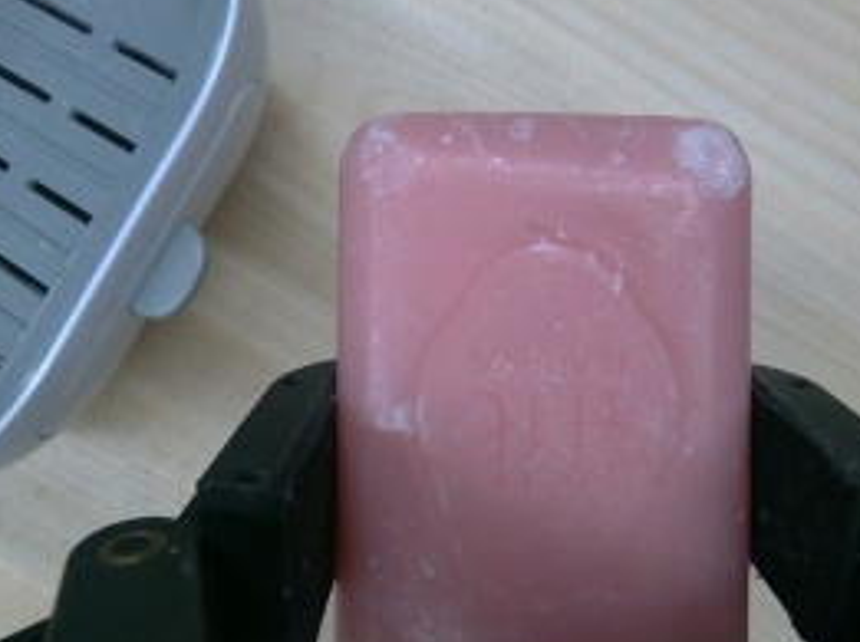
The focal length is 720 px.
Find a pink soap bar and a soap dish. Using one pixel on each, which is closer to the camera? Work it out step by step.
Pink soap bar: at (545, 291), depth ≈ 7.9 cm
Soap dish: at (21, 113), depth ≈ 14.8 cm
Depths: 7.9 < 14.8
Answer: pink soap bar
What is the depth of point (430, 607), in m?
0.082
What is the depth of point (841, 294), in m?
0.190
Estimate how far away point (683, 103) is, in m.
0.186
